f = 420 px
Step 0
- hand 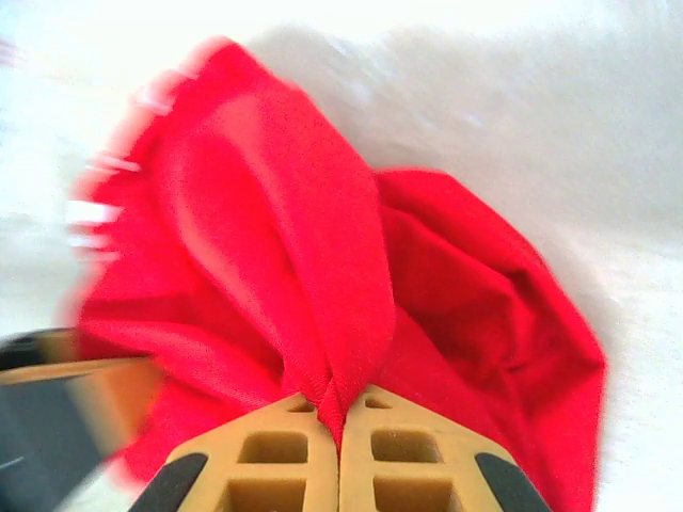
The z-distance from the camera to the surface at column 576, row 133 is 17.9 cm.
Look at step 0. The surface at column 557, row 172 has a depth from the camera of 18.2 cm.
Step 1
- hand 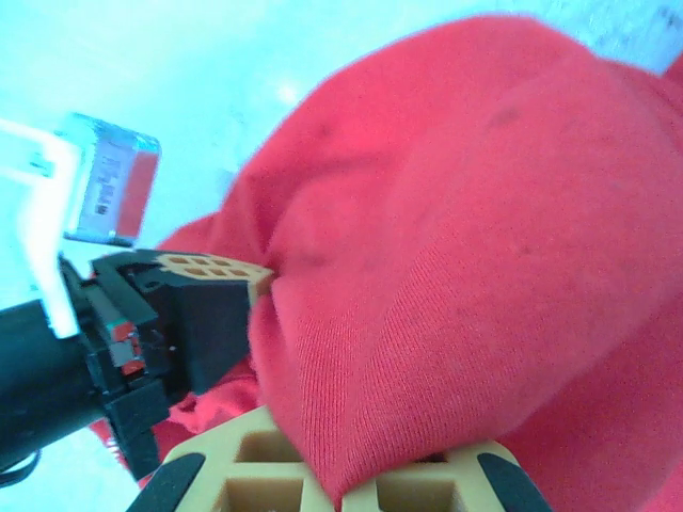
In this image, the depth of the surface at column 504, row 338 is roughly 7.6 cm.
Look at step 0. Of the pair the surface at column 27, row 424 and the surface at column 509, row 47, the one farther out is the surface at column 509, row 47.
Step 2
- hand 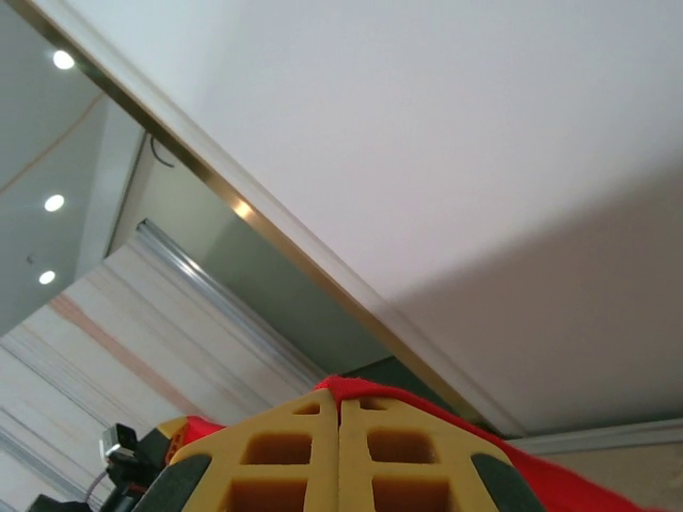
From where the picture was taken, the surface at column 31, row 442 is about 74.1 cm away.
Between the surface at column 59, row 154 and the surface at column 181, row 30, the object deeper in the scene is the surface at column 59, row 154.
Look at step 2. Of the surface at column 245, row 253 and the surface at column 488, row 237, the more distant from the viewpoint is the surface at column 245, row 253.
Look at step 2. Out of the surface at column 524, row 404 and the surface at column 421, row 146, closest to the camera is the surface at column 421, row 146.
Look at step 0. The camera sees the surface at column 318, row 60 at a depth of 25.3 cm.
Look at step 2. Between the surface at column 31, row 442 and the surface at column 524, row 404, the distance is 98.2 cm.
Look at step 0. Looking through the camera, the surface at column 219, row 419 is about 18.3 cm away.
